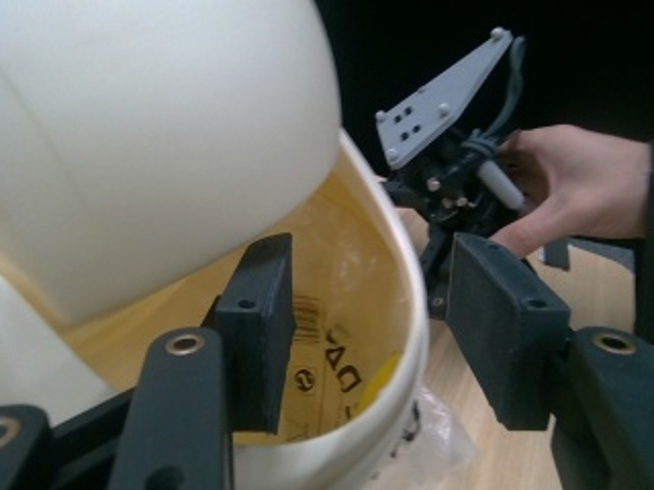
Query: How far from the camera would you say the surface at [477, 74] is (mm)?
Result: 224 millimetres.
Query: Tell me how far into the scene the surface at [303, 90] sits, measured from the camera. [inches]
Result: 3.4 inches.
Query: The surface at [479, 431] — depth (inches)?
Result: 9.8 inches.
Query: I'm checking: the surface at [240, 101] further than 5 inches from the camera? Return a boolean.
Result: False
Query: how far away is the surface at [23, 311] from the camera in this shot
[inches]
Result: 2.5 inches.
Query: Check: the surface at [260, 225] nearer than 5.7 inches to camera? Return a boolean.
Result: True
